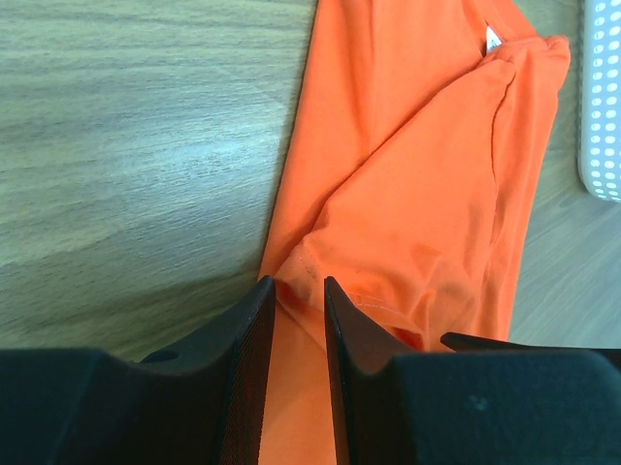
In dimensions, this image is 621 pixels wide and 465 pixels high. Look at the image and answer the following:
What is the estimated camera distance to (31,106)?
108 mm

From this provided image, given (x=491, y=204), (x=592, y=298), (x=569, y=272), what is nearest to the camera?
(x=491, y=204)

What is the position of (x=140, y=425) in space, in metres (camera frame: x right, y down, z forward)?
(-0.021, 0.022, 0.045)

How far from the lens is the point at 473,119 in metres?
0.22

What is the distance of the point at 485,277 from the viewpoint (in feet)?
0.85

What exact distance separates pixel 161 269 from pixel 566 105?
1.237ft

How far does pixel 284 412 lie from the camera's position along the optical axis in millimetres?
167

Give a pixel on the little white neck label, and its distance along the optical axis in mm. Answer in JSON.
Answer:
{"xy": [491, 38], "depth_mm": 251}

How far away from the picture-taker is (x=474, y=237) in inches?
9.54

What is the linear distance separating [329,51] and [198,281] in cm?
11.2

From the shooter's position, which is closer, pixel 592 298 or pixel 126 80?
pixel 126 80

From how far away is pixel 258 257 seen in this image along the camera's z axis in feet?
0.53

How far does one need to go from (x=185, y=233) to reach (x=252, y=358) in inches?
2.39

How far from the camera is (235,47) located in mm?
143

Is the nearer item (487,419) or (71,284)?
(487,419)

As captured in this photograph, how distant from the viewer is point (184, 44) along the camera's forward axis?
132 millimetres

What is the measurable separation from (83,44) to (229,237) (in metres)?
0.08

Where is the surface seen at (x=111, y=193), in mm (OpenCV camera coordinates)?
(-66, -15, 123)
